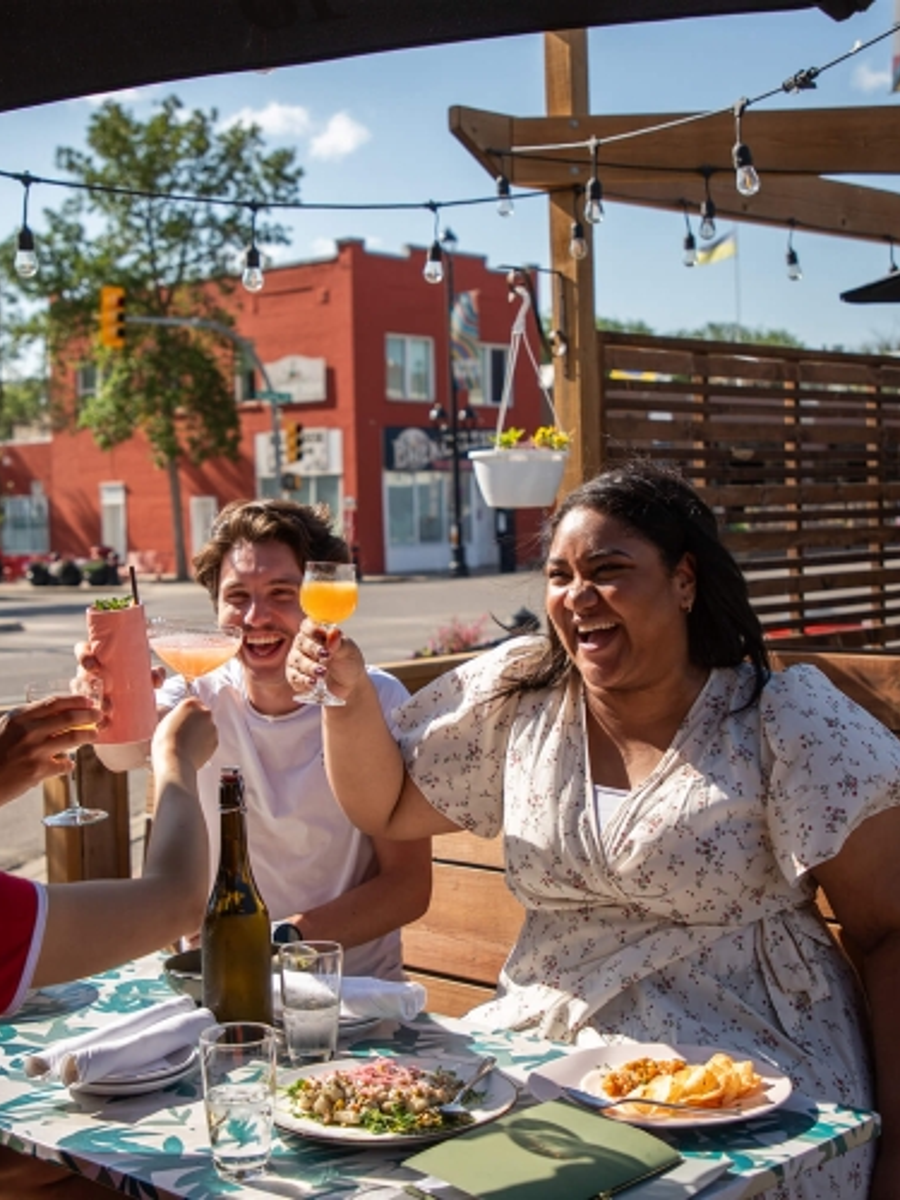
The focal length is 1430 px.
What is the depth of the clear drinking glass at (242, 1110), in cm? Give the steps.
Edge pixels: (237, 1021), (237, 1179)
True size ≈ 17.9 cm
Apparent size = 1179 - 1021 = 158 px
Distance from the camera = focal length * true size / apparent size = 1430 * 17.9 / 158 = 162.0 cm
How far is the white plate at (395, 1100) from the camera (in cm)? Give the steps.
Edge pixels: (274, 1100), (514, 1100)
True size ≈ 29.4 cm
Apparent size = 514 - 274 = 240 px
Distance from the camera = focal length * true size / apparent size = 1430 * 29.4 / 240 = 175.2 cm
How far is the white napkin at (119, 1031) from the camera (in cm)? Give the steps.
Edge pixels: (24, 1069), (188, 996)
True size ≈ 25.0 cm
Apparent size = sqrt((188 - 24)^2 + (1069 - 996)^2) = 180 px
Distance from the camera = focal length * true size / apparent size = 1430 * 25.0 / 180 = 198.6 cm
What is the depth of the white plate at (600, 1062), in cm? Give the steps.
Edge pixels: (527, 1085), (793, 1085)
True size ≈ 34.7 cm
Apparent size = 793 - 527 = 266 px
Distance from the camera = focal length * true size / apparent size = 1430 * 34.7 / 266 = 186.5 cm
